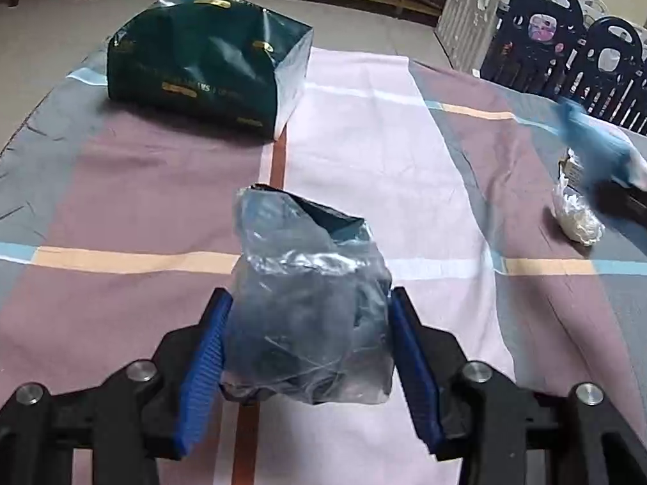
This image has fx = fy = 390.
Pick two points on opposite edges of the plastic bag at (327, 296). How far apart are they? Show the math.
Actual span ≈ 4.3 cm
Endpoints: (233, 292), (387, 299)
Span in pixels = √((387 − 233)² + (299 − 292)²) = 154 px
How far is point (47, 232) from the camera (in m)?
0.202
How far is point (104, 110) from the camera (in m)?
0.291
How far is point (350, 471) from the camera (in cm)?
14.3
